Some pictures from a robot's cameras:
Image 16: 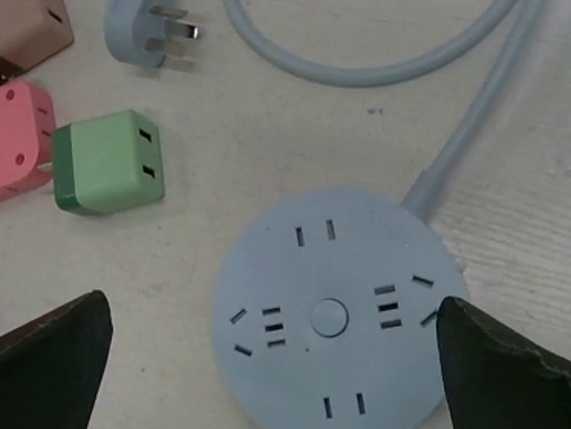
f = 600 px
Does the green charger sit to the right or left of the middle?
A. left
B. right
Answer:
A
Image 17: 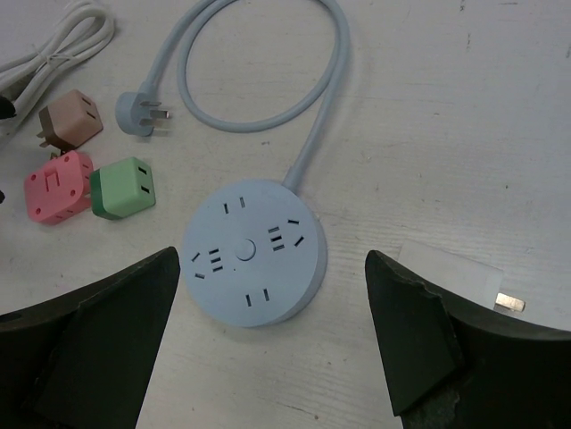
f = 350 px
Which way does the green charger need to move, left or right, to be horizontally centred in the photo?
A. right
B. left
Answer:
A
